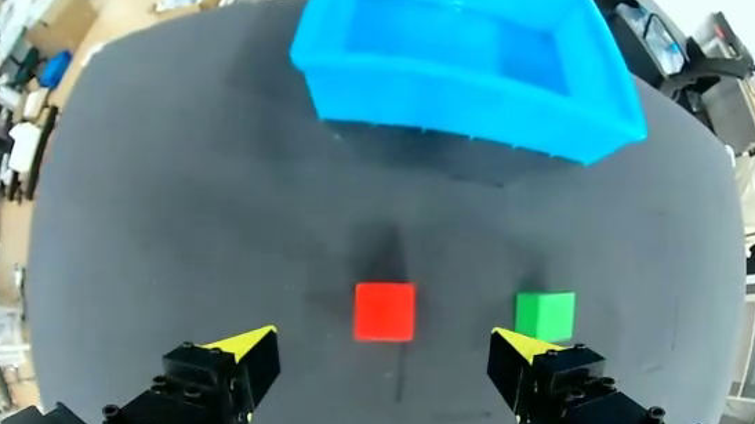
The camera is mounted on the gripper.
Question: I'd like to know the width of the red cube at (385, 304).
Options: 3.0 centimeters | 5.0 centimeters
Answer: 3.0 centimeters

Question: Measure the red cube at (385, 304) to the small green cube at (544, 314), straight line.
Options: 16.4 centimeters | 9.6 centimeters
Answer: 9.6 centimeters

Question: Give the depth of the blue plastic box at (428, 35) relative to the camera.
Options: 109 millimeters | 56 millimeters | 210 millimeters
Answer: 210 millimeters

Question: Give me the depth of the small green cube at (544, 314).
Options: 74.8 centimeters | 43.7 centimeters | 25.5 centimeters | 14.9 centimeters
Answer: 14.9 centimeters

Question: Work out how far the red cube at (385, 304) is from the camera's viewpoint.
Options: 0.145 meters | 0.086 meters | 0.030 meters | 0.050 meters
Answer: 0.145 meters

